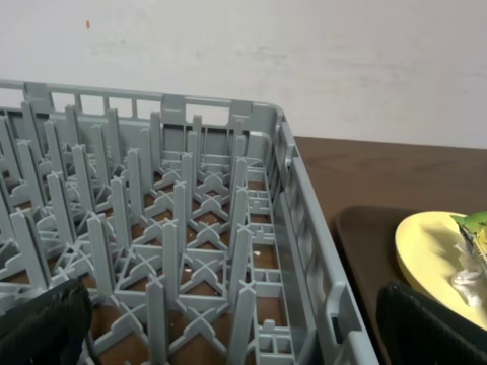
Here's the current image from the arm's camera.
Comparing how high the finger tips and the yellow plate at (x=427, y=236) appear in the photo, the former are lower.
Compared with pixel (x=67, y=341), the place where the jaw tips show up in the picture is higher.
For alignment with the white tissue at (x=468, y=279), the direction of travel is right.
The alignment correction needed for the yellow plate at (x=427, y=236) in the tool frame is 22.6 cm right and 14.8 cm down.
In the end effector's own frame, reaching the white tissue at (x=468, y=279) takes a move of 23.0 cm right, 15.0 cm down and 17.2 cm forward.
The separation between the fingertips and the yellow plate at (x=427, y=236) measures 36.1 cm.
